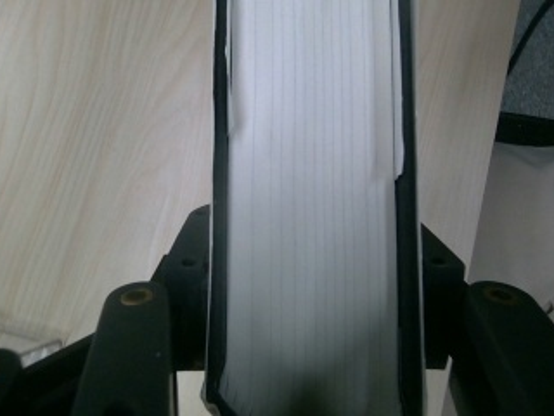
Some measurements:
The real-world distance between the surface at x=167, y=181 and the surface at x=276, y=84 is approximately 8.7 inches.
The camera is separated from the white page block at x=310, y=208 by 3.0 inches.
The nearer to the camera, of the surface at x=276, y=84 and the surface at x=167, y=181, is the surface at x=276, y=84.
